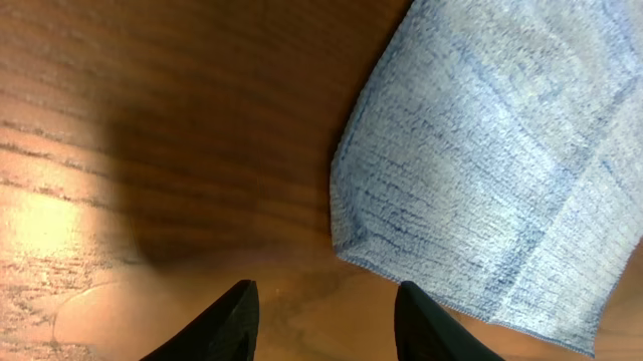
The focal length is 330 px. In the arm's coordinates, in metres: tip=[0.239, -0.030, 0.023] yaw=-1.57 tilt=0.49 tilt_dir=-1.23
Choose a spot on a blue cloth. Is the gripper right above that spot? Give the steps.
Blue cloth: pixel (487, 175)
Spot straight below the gripper: (279, 242)
Gap right in the picture ≈ 0.110 m
Gap up in the picture ≈ 0.015 m
Picture right, in the arm's axes = (cos(yaw), sin(yaw)) = (cos(-1.57), sin(-1.57)) = (0.001, -1.000)
Picture up, in the arm's axes = (-sin(yaw), cos(yaw)) = (1.000, 0.001)
Move = gap right × picture right + gap up × picture up = 0.110 × (0.001, -1.000) + 0.015 × (1.000, 0.001) = (0.015, -0.110) m
Target = tip + move = (0.239, -0.030) + (0.015, -0.110) = (0.254, -0.140) m
Length of the move = √(0.015² + (-0.110)²) = 0.111 m
Lined up (within 0.02 m)? 0.111 ≥ 0.02, so no
